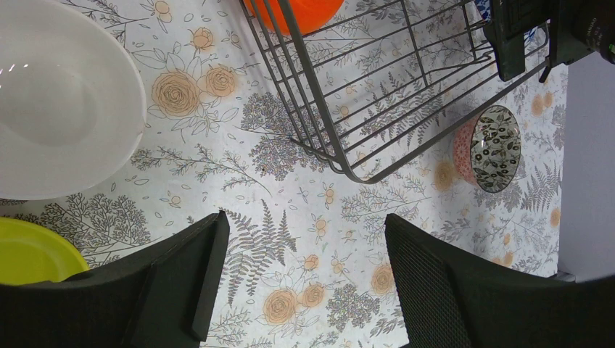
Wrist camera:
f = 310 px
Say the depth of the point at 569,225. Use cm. 69 centimeters.
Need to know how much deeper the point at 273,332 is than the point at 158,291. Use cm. 25 centimeters.
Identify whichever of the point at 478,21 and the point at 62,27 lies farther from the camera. The point at 478,21.
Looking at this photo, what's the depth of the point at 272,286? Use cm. 33 centimeters.
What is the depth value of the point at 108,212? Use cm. 25 centimeters.
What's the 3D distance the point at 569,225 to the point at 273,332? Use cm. 72 centimeters.
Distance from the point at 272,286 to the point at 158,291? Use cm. 26 centimeters.
